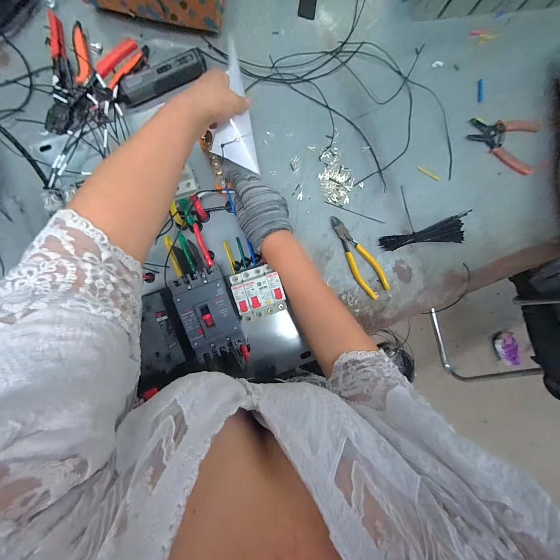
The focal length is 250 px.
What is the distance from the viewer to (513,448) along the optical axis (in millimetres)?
1085

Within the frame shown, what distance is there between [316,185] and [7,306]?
43.4 cm

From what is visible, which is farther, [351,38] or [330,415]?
[351,38]

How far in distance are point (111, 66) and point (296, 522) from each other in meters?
0.637

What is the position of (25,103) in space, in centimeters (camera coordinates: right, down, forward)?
(-42.9, -29.7, 41.9)

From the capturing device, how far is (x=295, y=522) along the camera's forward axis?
0.517ft

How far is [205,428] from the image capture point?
0.166 meters

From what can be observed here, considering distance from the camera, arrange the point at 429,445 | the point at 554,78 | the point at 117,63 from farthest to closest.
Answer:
the point at 554,78, the point at 117,63, the point at 429,445

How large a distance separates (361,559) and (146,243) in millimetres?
303

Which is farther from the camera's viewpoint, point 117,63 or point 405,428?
point 117,63

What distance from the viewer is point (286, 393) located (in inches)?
9.70

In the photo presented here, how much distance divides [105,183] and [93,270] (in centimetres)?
8.2

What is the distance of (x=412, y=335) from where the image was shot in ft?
3.880

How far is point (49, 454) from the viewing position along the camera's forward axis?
12.5cm

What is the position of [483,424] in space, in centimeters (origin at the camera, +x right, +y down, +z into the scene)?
(94.5, 67.1, 115.7)

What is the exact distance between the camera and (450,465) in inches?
7.20

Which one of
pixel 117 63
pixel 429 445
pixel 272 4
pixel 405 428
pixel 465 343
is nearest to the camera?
pixel 429 445

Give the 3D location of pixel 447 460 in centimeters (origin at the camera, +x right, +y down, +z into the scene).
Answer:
(12.5, 13.5, 18.6)

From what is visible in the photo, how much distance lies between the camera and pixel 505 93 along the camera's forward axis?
50.9 cm

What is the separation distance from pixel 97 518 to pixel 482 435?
5.177 feet

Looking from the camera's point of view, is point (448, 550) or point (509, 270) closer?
point (448, 550)

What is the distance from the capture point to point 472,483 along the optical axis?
0.555 ft

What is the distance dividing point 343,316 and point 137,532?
0.944 feet
